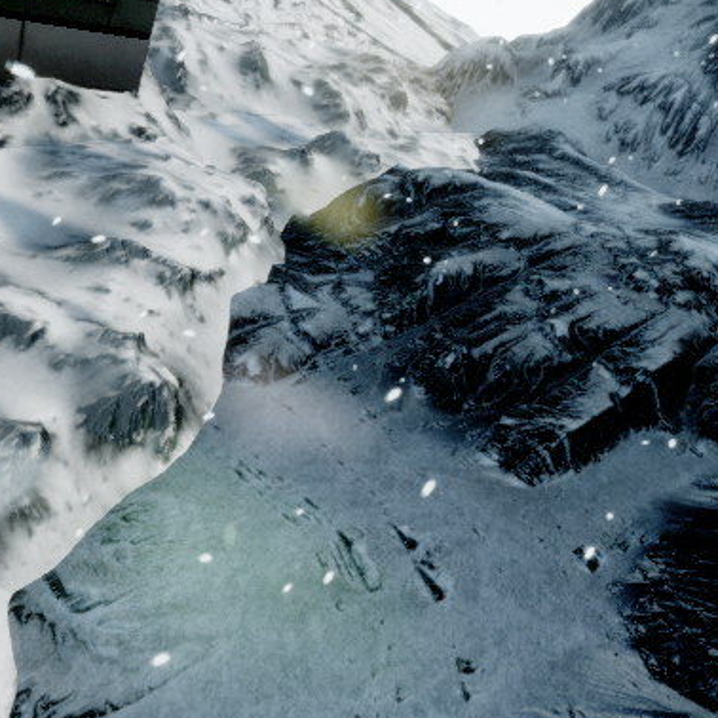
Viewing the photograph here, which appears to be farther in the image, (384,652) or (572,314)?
(572,314)

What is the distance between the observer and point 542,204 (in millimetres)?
8434

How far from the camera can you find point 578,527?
4.77m

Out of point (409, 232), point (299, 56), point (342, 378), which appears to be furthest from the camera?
point (299, 56)

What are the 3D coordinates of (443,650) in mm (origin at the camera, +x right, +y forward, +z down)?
(481, 3884, 1700)

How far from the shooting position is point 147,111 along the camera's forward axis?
774cm

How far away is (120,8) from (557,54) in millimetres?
17131

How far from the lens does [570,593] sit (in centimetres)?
438

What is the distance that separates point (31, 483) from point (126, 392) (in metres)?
0.78

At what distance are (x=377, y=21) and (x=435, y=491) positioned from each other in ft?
86.4

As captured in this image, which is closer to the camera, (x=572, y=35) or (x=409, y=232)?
(x=409, y=232)

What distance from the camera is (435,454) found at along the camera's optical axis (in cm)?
508

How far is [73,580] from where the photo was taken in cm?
362

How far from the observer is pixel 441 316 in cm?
616

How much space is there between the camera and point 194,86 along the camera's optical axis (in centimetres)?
963

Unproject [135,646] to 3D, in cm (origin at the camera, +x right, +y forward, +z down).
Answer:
(-123, 343, 155)

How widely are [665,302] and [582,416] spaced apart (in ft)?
7.27

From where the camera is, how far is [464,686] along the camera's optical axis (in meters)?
3.76

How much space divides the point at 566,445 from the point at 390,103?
12641 millimetres

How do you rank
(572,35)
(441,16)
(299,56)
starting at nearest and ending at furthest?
1. (299,56)
2. (572,35)
3. (441,16)

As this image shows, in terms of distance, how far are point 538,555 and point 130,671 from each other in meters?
2.74

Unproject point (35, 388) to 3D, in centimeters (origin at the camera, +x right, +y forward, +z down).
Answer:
(-215, 390, 19)

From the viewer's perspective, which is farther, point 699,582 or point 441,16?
point 441,16
